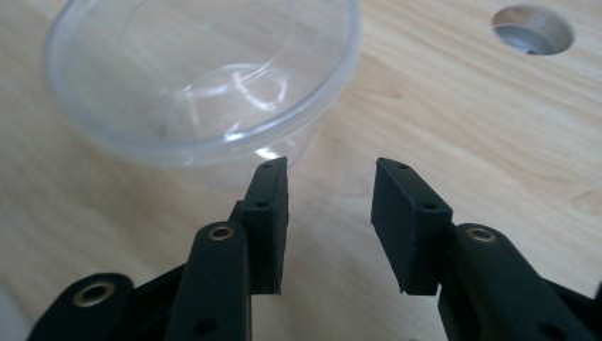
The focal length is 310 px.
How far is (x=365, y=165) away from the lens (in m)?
0.161

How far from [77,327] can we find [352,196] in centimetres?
12.2

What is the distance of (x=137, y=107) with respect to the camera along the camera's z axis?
18.4cm

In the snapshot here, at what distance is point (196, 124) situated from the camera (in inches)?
6.93

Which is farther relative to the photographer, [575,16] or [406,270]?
[575,16]

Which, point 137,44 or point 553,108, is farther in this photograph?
point 137,44

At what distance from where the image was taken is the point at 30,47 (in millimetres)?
211

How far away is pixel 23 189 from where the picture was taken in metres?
0.161

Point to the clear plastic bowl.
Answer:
[202, 78]

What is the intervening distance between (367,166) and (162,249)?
0.354 ft

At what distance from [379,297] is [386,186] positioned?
6.4 cm

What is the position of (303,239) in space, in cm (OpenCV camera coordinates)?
(0.1, 3.2, 14.5)

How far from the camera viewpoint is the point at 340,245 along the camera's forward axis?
0.143 metres

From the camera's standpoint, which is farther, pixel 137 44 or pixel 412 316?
pixel 137 44

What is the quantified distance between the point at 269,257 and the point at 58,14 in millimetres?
251

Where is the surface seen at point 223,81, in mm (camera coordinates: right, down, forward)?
(-47, -54, 190)

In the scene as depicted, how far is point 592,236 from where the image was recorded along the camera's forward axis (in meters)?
0.141

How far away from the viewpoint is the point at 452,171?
6.23 inches
